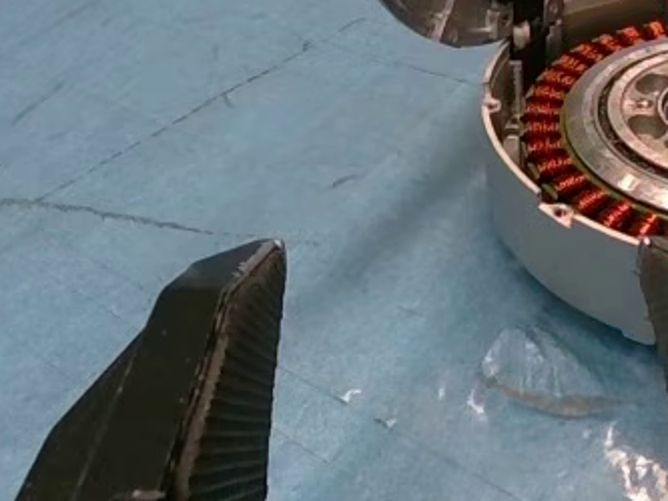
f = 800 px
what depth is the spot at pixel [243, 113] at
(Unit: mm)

Roughly 225 mm

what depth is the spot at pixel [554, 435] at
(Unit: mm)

Roughly 141 mm

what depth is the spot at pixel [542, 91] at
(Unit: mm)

Roughly 171 mm

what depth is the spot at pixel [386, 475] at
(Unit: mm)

Roughly 142 mm

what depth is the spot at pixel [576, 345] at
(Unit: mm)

Roughly 154 mm

